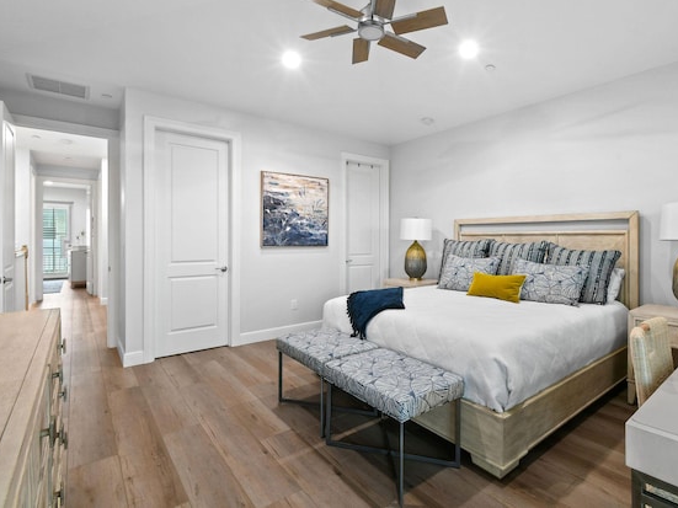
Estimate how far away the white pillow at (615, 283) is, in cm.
311.7
